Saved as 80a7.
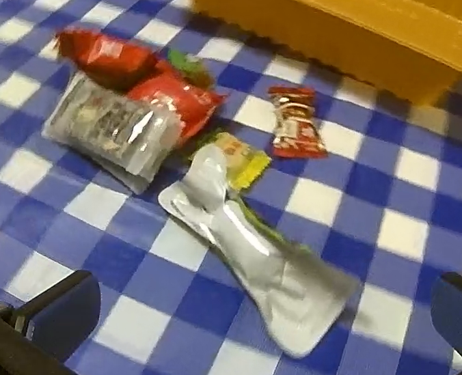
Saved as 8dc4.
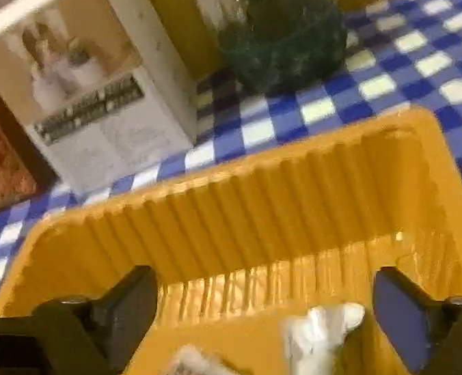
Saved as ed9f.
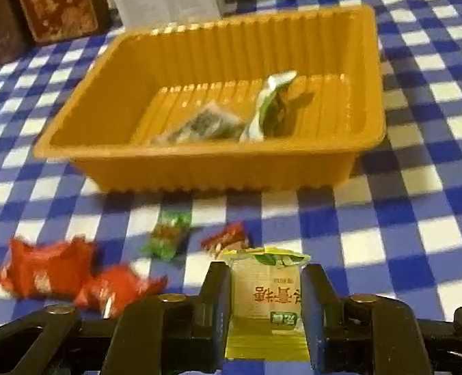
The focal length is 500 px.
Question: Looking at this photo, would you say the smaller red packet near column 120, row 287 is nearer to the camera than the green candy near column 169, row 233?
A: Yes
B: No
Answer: A

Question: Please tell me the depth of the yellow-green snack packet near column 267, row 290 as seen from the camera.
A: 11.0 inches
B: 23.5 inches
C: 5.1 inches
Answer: C

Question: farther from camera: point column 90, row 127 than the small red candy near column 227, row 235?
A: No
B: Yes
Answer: B

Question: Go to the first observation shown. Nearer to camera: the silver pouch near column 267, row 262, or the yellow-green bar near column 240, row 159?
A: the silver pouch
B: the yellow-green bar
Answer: A

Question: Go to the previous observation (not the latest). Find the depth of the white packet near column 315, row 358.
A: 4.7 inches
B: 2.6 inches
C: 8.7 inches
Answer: C

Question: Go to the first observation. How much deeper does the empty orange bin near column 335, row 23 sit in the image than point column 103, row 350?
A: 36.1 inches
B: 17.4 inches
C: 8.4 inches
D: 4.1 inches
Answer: D

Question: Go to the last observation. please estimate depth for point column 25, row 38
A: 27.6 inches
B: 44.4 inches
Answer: A

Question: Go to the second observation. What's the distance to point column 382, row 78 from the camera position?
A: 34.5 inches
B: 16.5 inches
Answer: B

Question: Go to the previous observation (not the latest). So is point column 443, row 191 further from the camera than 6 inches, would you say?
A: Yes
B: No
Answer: A

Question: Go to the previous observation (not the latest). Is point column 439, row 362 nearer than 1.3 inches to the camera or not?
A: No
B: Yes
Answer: A

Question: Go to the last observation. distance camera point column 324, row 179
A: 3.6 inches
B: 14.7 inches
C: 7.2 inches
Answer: B

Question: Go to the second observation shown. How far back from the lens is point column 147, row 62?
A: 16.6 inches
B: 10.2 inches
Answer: A

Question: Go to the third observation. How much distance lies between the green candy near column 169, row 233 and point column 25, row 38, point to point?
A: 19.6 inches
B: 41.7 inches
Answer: A

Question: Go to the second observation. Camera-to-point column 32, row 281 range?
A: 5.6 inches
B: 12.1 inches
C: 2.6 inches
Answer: B

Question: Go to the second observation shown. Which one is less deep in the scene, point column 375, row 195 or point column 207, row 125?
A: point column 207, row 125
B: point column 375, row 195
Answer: B

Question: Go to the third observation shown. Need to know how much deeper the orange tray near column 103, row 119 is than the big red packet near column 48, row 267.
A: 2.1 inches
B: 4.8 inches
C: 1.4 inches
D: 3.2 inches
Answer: B

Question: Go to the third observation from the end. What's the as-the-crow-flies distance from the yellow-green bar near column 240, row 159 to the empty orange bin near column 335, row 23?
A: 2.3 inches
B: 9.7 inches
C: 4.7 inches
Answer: C

